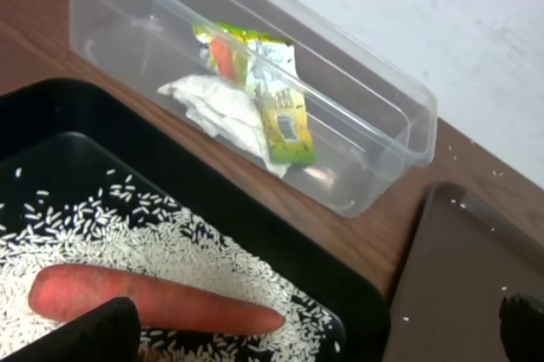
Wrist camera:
How deep is the black tray seen at <54, 130> relative to the fingertips, in the gripper's pointing direction in m? Tell me briefly.
Answer:
Approx. 0.179 m.
Fingertips: closer than 0.2 m to the white tissue seen at <222, 110>?
Answer:
no
Does the carrot seen at <73, 287> lie closer than 0.3 m to the tips of the claw?
Answer:
yes
Left/right offset of the black tray seen at <54, 130> with respect to the end effector in m? Tell me briefly.
Answer:
0.183 m left or so.
